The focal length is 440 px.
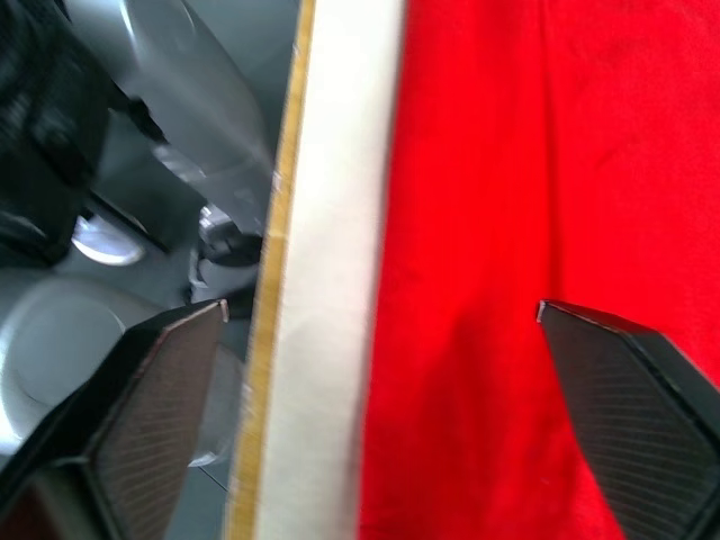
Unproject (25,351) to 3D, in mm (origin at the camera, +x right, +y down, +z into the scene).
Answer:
(-146, 36, 189)

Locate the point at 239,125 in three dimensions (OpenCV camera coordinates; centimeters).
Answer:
(-10.7, -12.6, 38.6)

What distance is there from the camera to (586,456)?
0.082 m

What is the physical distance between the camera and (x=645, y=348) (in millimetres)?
68

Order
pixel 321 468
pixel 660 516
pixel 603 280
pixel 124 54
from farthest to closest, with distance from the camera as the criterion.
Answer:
1. pixel 124 54
2. pixel 603 280
3. pixel 321 468
4. pixel 660 516

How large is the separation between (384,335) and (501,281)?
4.0 centimetres

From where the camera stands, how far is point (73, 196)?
0.224 metres

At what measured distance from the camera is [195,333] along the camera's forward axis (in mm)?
91

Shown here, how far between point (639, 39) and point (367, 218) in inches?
5.54

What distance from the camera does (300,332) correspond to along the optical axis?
0.114m

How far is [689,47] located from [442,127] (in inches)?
4.53

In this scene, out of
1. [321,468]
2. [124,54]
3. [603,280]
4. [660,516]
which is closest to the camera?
[660,516]

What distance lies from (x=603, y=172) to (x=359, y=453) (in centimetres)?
12.3

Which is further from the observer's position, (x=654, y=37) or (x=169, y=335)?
(x=654, y=37)

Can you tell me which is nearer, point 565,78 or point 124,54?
point 565,78

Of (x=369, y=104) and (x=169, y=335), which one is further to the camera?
(x=369, y=104)

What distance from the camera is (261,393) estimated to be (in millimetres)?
111

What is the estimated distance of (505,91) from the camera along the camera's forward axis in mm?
158

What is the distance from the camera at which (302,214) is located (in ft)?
0.416

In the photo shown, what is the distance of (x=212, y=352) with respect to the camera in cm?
10.6

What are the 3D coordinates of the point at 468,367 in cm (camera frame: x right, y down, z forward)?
(2.9, 2.7, 12.1)

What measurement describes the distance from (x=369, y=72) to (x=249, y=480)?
0.129m

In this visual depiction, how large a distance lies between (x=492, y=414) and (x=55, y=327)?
0.641ft
